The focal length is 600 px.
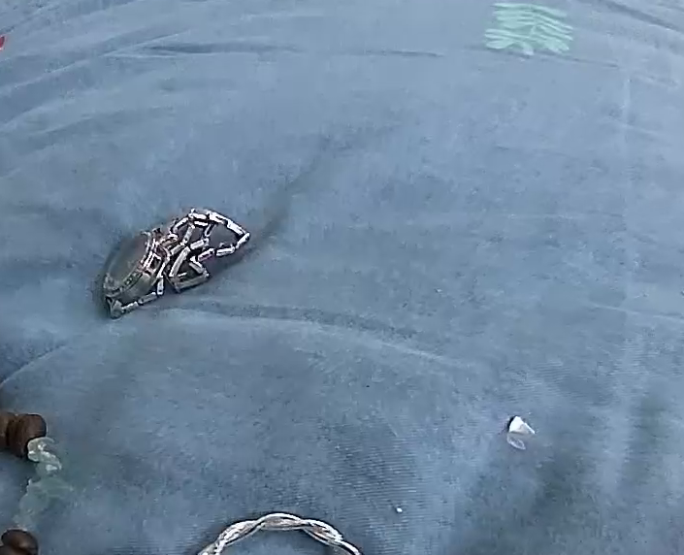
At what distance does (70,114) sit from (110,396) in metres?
0.164

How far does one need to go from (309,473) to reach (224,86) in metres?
0.182

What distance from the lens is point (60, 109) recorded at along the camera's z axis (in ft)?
0.821

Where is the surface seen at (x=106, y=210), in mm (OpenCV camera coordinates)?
(-78, -26, 191)

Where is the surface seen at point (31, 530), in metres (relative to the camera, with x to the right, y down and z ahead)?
(-0.071, 0.054, 0.113)

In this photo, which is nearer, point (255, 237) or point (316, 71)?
point (255, 237)

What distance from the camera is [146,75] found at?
0.264m

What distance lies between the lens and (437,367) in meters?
0.138

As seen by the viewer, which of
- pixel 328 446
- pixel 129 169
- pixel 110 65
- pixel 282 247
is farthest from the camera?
pixel 110 65

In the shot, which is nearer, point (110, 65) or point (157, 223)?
point (157, 223)

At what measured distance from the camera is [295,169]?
7.83 inches

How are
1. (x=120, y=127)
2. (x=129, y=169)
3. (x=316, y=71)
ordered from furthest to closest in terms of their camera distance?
(x=316, y=71), (x=120, y=127), (x=129, y=169)

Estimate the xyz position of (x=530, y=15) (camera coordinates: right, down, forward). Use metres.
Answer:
(0.113, -0.164, 0.326)

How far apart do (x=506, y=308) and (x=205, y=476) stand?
0.087 meters

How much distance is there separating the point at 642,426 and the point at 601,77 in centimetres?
20.4

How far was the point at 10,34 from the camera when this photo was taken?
0.364 meters

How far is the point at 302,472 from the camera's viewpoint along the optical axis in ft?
0.393

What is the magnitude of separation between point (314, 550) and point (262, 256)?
3.43 inches

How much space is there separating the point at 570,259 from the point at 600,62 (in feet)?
0.566

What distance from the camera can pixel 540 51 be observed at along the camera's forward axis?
28.2 centimetres

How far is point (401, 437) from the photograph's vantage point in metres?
0.125

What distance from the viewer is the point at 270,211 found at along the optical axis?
184mm
